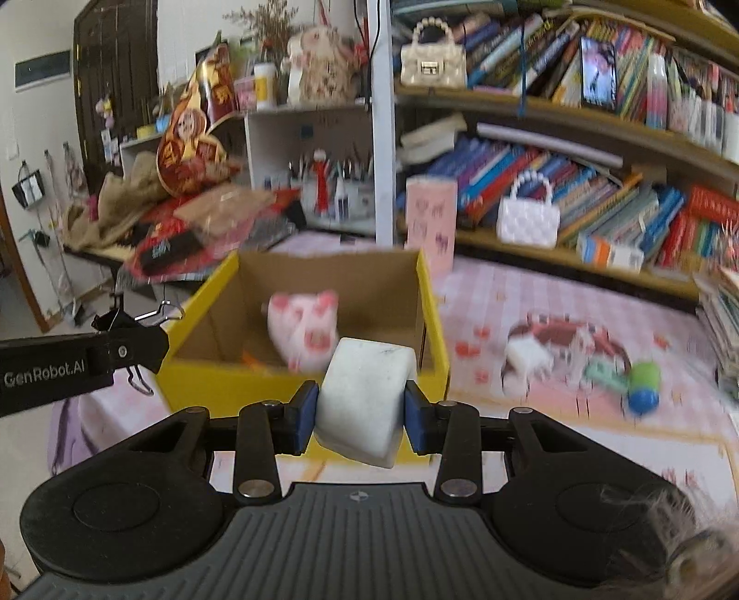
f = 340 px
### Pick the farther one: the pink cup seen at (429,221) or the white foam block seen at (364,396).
The pink cup

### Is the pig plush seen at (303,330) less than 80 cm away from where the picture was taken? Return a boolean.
True

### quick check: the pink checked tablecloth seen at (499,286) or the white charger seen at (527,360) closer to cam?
The white charger

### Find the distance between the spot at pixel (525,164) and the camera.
59.7 cm

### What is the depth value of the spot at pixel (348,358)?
14.3 cm

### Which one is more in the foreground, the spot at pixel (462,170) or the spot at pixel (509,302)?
The spot at pixel (509,302)

